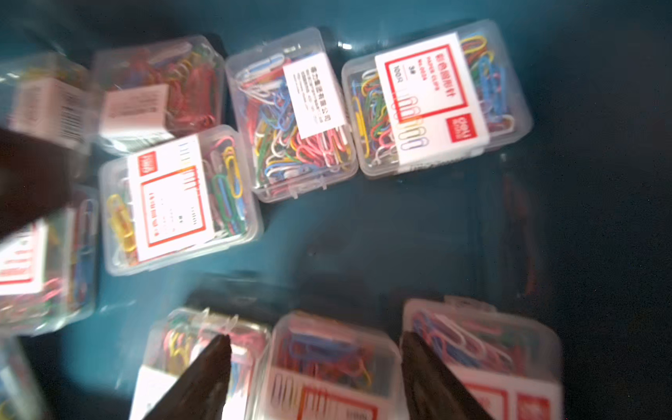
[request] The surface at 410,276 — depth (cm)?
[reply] approximately 13.2 cm
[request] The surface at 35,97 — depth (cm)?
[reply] approximately 13.3 cm
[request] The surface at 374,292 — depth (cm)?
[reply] approximately 13.3 cm
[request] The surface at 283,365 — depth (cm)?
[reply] approximately 10.7 cm
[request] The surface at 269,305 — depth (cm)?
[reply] approximately 13.6 cm
